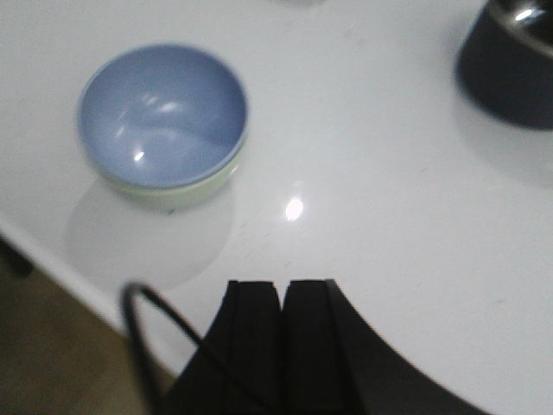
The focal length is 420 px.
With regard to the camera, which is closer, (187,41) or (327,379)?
(327,379)

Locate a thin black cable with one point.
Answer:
(134, 328)

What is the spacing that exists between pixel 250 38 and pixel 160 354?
37.1cm

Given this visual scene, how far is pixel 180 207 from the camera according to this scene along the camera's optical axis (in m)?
0.349

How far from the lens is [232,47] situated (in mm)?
503

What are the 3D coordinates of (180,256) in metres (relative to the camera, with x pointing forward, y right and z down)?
(0.350, -0.077, 0.048)

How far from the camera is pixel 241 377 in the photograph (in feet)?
0.254

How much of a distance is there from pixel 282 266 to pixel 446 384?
14.5cm

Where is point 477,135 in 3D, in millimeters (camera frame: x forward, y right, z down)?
(447, 212, -65)

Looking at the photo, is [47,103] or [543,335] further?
[47,103]

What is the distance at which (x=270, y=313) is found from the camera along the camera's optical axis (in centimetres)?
9.6

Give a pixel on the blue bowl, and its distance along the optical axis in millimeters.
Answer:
(162, 117), 396 millimeters

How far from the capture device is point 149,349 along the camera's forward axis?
0.300 meters

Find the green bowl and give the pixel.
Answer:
(177, 193)

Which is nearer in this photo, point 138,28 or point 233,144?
point 233,144

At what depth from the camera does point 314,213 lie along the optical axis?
382mm

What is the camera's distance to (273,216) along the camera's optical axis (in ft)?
1.236

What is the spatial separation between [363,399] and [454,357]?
28.8 cm

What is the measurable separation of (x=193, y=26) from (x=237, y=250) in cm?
30.7

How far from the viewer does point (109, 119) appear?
36.7 cm
